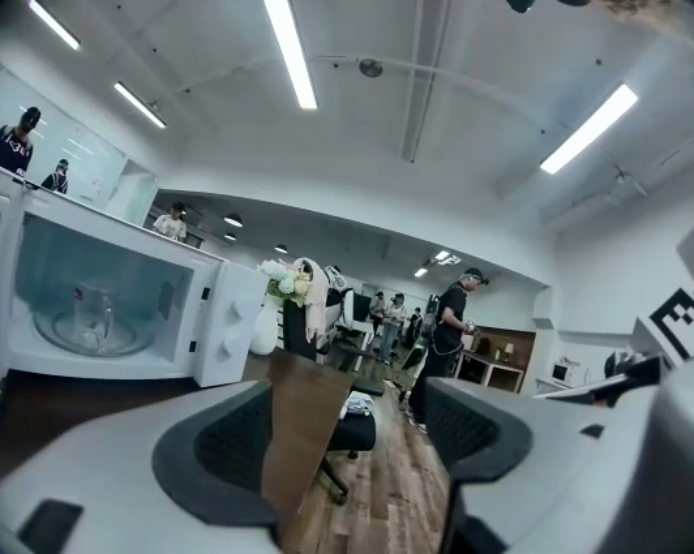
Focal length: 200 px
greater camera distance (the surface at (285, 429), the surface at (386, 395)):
The surface at (386, 395)
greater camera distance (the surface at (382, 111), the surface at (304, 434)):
The surface at (382, 111)
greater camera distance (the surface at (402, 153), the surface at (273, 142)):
The surface at (273, 142)
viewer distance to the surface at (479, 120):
1.8 metres
